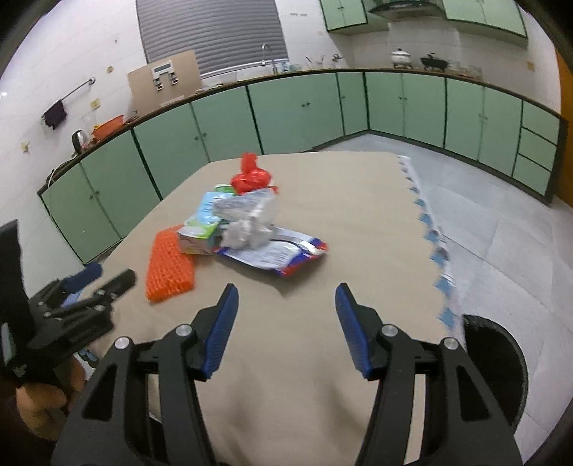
the light blue carton at x=201, y=229 camera depth (centimetres) ... 27
nearer of the red bag at x=251, y=176 and the flat blue-and-red wrapper at x=276, y=253 ... flat blue-and-red wrapper
range the light blue carton at x=201, y=229 to the red bag at x=251, y=176 (centimetres) ... 14
the table at x=358, y=215 range from camera (centimetres) ... 29
